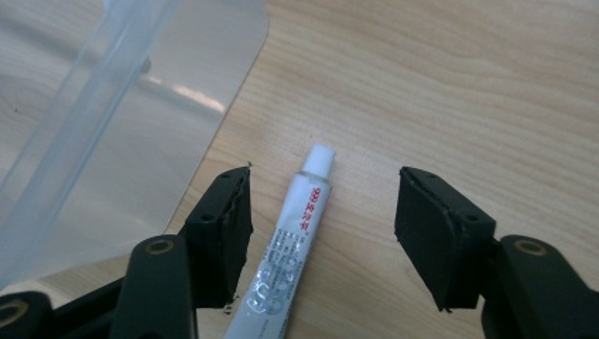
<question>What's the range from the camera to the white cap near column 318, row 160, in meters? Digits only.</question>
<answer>0.164</answer>
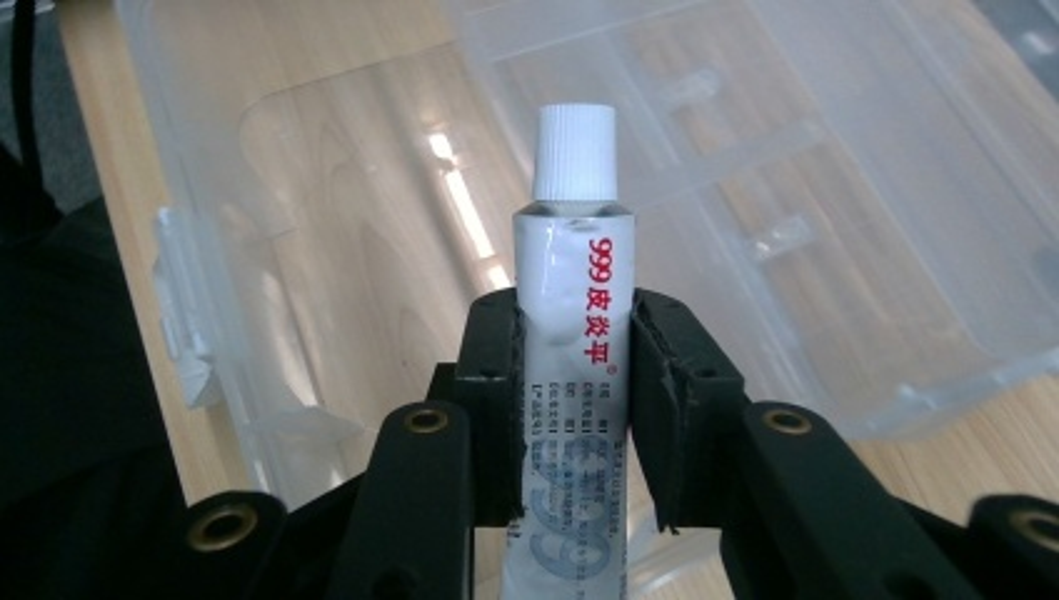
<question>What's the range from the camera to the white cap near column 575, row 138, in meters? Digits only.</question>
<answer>0.093</answer>
